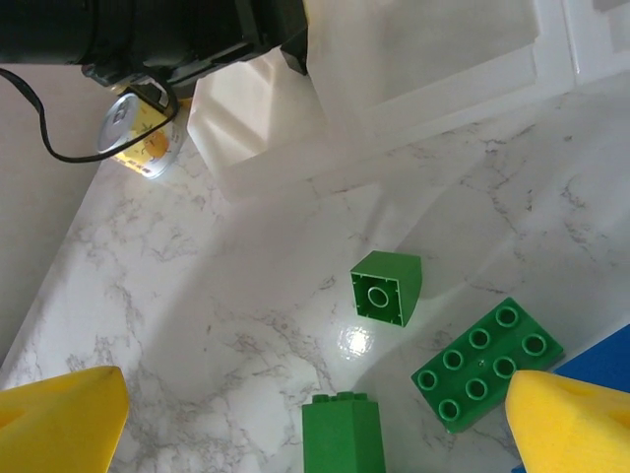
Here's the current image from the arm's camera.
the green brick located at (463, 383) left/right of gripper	Right.
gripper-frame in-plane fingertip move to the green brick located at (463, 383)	6.8 centimeters to the right, 6.5 centimeters down.
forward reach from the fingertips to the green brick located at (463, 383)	6.7 centimeters.
